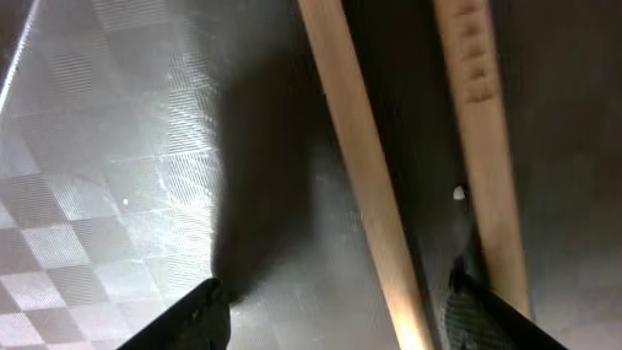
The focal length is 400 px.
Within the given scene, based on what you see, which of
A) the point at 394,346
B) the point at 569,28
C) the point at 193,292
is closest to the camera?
the point at 569,28

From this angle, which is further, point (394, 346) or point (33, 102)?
point (394, 346)

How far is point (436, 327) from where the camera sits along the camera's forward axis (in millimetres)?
100

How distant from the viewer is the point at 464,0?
0.204 feet

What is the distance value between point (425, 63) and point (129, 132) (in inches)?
2.29

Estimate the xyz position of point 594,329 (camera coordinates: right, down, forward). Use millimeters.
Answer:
(71, 39, 97)

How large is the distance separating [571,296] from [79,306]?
0.401ft

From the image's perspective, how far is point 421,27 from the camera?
6.6 cm

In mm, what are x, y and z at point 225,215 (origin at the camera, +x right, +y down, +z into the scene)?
(-19, 9, 88)

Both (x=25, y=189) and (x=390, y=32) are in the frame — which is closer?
(x=390, y=32)

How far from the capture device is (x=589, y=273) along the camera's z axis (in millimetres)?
89

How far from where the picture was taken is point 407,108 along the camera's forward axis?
0.240 ft

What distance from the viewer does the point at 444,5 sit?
0.206 ft

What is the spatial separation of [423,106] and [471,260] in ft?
0.130

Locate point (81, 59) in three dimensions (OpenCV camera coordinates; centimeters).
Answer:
(-4.2, -2.1, 7.4)

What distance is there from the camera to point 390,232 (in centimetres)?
8.4

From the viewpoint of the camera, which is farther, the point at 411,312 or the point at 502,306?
the point at 411,312

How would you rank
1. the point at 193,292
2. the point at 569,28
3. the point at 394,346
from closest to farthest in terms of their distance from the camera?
1. the point at 569,28
2. the point at 193,292
3. the point at 394,346

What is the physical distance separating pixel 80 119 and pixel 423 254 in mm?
77

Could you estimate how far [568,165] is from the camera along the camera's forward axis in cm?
7.6

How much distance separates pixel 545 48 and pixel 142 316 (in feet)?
0.360

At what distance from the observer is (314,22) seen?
6.6 cm

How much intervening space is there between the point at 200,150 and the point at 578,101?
0.072m
